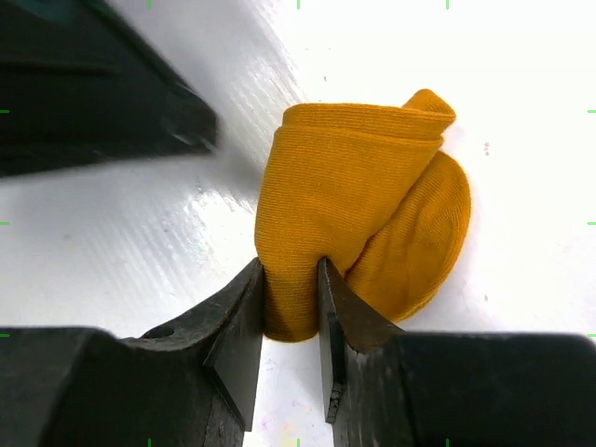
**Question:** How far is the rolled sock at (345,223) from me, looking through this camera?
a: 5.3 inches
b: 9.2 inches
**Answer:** a

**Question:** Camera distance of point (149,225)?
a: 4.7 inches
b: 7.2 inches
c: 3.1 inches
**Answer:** b

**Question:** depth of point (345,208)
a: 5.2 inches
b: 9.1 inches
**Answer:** a

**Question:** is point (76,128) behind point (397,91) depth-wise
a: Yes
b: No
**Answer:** b

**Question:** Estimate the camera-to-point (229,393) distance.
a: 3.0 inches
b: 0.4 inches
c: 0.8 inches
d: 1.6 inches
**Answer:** a

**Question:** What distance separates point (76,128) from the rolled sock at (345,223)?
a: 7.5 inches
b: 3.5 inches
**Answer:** b

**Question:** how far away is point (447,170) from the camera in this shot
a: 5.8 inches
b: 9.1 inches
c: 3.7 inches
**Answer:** a

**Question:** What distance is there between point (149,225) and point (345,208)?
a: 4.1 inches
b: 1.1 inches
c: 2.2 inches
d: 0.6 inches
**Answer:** a

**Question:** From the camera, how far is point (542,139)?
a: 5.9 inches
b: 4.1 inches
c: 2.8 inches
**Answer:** a

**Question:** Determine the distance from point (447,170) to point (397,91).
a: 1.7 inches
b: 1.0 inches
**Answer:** a

